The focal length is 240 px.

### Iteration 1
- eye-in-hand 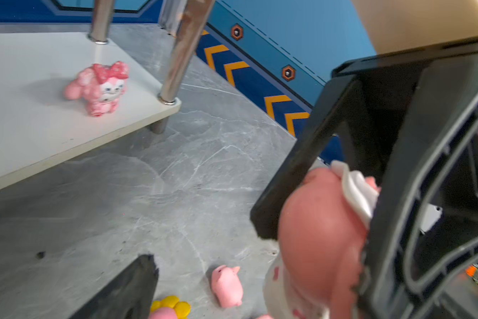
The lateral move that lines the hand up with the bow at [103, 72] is 7.4 in to the left.

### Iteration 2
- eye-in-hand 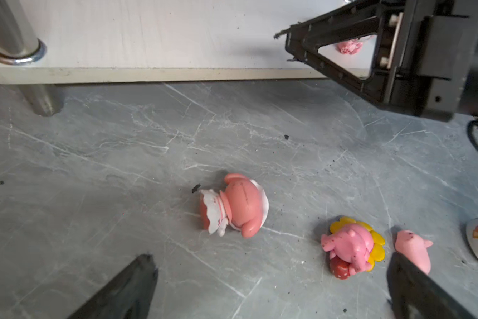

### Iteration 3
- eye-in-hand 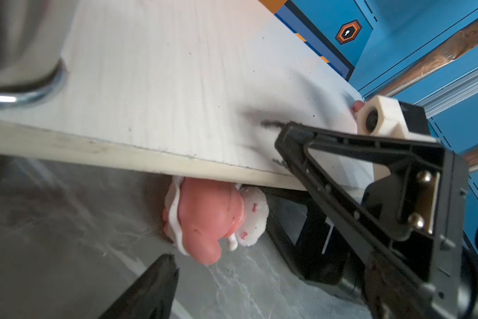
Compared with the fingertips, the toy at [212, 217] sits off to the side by 1.2 in to the left.
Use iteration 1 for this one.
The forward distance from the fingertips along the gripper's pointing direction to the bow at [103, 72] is 8.5 in.
